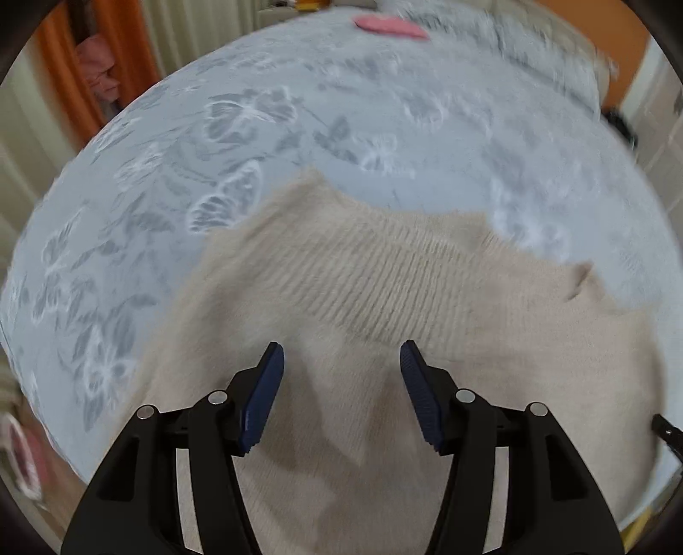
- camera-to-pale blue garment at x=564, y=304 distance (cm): Not visible
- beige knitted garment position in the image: x=384, y=299
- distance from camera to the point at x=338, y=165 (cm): 22
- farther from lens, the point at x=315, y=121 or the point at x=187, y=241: point at x=315, y=121
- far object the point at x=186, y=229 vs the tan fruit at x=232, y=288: Not in view
